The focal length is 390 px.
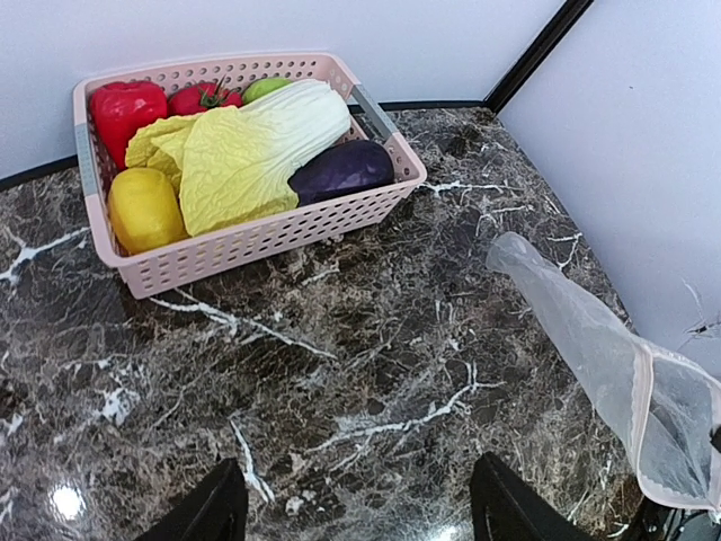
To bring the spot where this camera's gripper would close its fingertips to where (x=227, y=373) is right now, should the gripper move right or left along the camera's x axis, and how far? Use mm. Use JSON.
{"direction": "left", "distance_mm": 102}

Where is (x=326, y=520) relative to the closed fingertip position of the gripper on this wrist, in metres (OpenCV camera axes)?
(-0.022, 0.145, 0.173)

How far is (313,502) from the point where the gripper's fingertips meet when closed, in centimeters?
22.2

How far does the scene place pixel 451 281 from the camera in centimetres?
42.6

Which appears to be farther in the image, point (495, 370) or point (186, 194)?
point (495, 370)

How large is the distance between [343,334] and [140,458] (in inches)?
8.06

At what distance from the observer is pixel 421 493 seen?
0.303m

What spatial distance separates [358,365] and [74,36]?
0.391 meters

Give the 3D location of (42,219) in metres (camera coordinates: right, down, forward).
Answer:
(-0.290, -0.049, 0.280)

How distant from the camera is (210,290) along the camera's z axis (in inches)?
12.56

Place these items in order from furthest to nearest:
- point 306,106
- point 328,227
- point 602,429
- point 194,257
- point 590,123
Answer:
point 590,123, point 602,429, point 328,227, point 306,106, point 194,257

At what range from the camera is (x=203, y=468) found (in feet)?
0.828

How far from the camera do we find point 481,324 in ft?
1.359

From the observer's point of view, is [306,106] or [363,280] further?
[363,280]

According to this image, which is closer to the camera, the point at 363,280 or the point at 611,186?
the point at 363,280

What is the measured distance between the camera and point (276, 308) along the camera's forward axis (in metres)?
0.335

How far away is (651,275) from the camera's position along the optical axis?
1.822 feet

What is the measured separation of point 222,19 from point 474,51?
423 mm

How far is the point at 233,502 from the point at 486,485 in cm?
5.5

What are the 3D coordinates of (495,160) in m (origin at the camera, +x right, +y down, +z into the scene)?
(0.234, -0.180, 0.580)

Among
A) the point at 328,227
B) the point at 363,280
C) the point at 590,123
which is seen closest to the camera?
the point at 328,227

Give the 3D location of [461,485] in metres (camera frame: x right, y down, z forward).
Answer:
(0.105, 0.202, 0.318)

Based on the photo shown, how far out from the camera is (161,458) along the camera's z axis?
243 millimetres

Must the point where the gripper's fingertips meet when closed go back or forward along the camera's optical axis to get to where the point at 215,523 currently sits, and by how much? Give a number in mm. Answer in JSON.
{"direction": "back", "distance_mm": 31}

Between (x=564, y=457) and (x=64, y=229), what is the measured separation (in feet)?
1.919

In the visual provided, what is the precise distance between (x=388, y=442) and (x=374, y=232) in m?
0.216

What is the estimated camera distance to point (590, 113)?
0.566 metres
